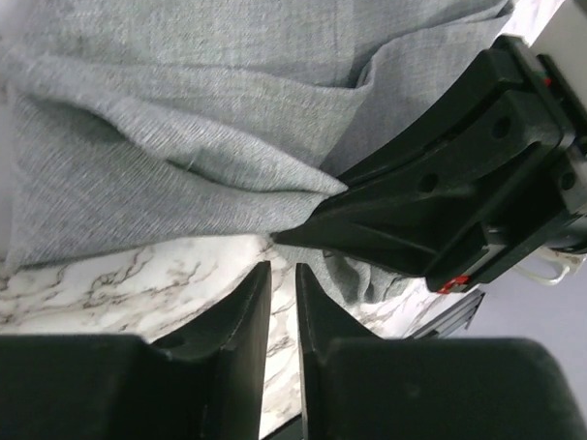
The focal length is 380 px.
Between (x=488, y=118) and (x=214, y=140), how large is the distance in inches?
3.73

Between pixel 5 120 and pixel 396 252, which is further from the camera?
pixel 396 252

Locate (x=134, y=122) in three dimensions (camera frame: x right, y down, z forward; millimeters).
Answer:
(-46, -28, 110)

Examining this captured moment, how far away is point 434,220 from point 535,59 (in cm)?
7.4

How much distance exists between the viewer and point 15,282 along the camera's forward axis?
0.418 ft

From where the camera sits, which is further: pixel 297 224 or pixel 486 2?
pixel 486 2

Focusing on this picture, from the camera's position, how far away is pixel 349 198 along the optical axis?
168mm

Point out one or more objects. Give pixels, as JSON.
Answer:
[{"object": "napkin", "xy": [180, 112]}]

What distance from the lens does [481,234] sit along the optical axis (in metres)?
0.153

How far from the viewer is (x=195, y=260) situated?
0.180m

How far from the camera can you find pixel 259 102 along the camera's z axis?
15.8 centimetres

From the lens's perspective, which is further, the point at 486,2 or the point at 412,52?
the point at 486,2

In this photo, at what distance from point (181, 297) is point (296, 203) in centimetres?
7.5

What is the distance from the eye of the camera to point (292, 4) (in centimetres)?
15.4

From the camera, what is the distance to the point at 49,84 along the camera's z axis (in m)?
0.099

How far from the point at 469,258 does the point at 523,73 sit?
75 mm

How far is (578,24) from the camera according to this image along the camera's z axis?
0.130 metres

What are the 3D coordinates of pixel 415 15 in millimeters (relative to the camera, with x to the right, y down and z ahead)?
(68, -114, 210)
